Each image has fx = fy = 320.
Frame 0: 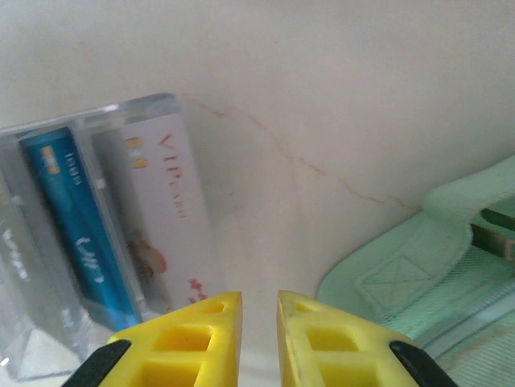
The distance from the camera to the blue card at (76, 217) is 12 cm.
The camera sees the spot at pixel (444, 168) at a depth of 19 cm.
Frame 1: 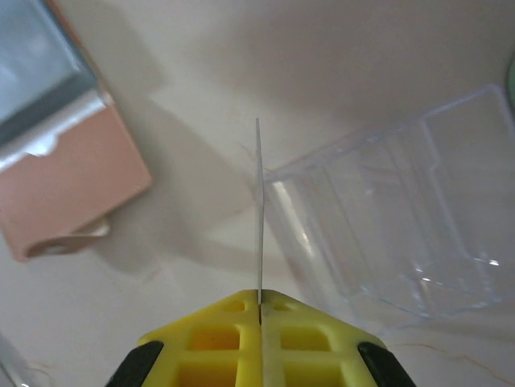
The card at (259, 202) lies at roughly 21 cm from the camera.
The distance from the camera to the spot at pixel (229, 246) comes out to 21 cm.
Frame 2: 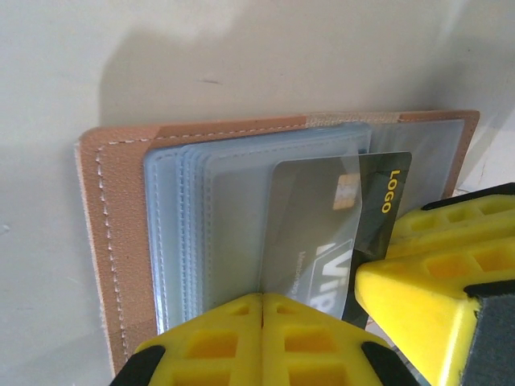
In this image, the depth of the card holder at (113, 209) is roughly 7 cm.
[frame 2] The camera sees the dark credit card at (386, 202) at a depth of 11 cm.
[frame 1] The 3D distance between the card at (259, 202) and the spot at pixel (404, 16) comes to 15 cm.
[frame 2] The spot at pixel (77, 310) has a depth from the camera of 8 cm.
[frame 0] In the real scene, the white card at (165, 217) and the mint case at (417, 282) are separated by 11 cm, point to point.
